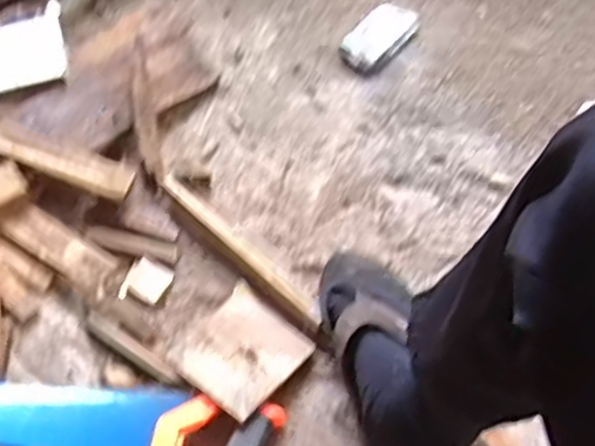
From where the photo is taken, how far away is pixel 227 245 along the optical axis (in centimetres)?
92.4

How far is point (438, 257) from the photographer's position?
96.4 cm

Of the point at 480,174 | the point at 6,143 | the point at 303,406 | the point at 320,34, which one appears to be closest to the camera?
the point at 303,406

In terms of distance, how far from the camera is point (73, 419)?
2.506 ft

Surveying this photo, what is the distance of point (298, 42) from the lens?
1.155 metres

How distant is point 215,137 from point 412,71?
307 millimetres

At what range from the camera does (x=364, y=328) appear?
823mm

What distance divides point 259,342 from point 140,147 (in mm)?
319

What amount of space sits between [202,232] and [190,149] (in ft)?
0.480

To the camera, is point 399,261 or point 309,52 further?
point 309,52

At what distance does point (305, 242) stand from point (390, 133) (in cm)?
21.2

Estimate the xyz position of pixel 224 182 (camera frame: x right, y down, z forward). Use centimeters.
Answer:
(-9.8, -5.4, 101.1)

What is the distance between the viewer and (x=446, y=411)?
2.060 ft

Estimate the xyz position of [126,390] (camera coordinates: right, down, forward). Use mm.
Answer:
(-187, 183, 806)

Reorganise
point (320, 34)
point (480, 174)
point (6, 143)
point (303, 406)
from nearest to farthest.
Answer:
point (303, 406) → point (6, 143) → point (480, 174) → point (320, 34)

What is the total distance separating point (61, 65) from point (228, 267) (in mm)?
375

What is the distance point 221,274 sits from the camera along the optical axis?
0.911 m

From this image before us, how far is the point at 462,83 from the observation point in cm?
111.8

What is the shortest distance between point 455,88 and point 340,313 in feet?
1.439

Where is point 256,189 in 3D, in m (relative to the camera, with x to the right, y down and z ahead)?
(-0.056, -0.044, 1.004)

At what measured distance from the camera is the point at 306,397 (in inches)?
33.16

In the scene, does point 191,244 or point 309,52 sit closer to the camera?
point 191,244

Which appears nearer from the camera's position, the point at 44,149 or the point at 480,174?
the point at 44,149
